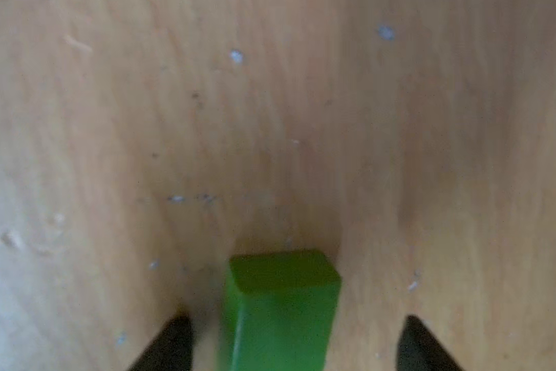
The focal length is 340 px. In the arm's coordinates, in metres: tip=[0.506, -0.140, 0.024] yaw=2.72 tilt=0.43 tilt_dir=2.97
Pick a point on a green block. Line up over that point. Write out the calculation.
Green block: at (275, 365)
Spot straight below the gripper: (286, 333)
Gap right in the image ≈ -0.006 m
Gap up in the image ≈ -0.001 m
Image right, in the arm's axes = (cos(yaw), sin(yaw)) = (cos(2.72), sin(2.72)) = (-0.912, 0.409)
Image up, in the arm's axes = (-sin(yaw), cos(yaw)) = (-0.409, -0.912)
Move = gap right × image right + gap up × image up = -0.006 × (-0.912, 0.409) + (-0.001) × (-0.409, -0.912) = (0.006, -0.002) m
New position = tip + move = (0.506, -0.140) + (0.006, -0.002) = (0.512, -0.142) m
Length of the move = √(0.006² + (-0.002)²) = 0.006 m
Lined up before moving (within 0.02 m)? 0.006 < 0.02, so yes
